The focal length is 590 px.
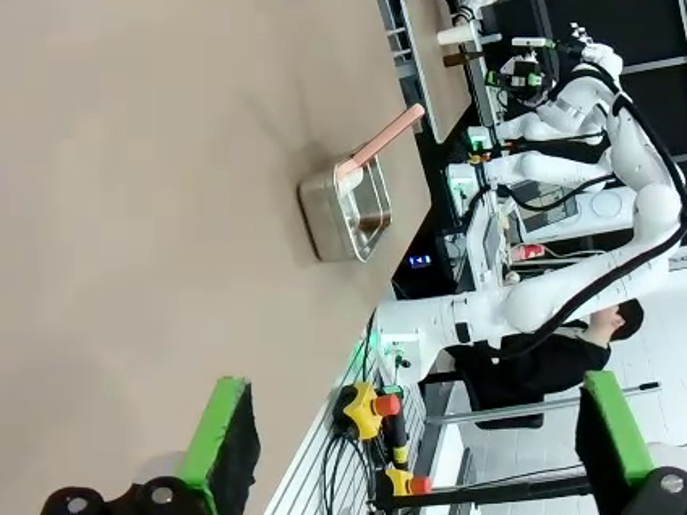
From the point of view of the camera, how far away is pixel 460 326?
1200 millimetres

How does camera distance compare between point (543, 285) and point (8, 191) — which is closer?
point (8, 191)

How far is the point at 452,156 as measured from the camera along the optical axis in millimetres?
2338

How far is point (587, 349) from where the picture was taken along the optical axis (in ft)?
8.720

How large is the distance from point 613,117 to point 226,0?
0.882 m

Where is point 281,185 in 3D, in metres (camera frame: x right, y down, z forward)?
(-0.072, -0.082, 0.669)

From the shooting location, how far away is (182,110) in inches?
20.01

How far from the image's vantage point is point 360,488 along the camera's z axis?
104.8cm

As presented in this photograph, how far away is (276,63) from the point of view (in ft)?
2.287

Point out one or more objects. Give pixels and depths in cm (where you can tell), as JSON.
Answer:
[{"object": "tan table", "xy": [89, 153], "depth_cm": 39.8}, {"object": "small steel pan", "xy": [344, 212]}, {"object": "pink-handled roller", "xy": [381, 144], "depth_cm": 71.3}]

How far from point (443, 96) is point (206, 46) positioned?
1.898m

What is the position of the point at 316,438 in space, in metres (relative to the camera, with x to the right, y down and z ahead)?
(-0.048, 0.297, 0.943)

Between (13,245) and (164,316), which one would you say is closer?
(13,245)

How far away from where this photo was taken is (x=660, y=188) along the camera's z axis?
1024mm

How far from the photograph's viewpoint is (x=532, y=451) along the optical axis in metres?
3.210

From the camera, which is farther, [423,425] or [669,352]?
[669,352]

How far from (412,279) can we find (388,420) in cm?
211.7

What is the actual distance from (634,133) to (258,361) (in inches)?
36.48
